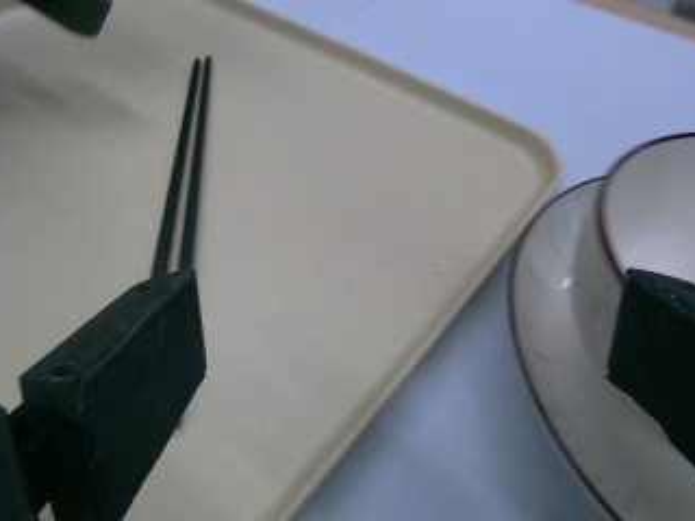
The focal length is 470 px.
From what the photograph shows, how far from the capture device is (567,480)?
0.487 feet

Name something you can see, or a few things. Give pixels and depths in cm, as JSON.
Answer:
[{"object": "plate", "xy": [559, 326], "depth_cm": 17.0}, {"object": "tray", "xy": [396, 218], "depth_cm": 21.8}]

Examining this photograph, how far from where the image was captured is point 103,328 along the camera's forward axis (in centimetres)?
7.1

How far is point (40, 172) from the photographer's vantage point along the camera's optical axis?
0.768 ft

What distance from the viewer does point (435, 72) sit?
0.306 meters

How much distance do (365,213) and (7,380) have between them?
15.0cm

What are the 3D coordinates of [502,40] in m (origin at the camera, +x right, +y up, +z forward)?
(0.114, 0.161, 0.339)

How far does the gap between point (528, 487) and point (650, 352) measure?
0.087m

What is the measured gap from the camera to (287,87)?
11.32 inches

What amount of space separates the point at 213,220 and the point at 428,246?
0.097m

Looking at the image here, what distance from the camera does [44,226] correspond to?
211 mm

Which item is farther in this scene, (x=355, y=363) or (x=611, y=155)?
(x=611, y=155)

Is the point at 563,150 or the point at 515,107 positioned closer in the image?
the point at 563,150

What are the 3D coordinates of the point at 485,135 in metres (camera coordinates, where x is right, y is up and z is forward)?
(0.077, 0.069, 0.259)

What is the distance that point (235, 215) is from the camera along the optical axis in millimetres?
217

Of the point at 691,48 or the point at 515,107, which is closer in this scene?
the point at 515,107

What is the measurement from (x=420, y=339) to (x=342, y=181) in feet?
0.311

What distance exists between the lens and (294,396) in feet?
0.535
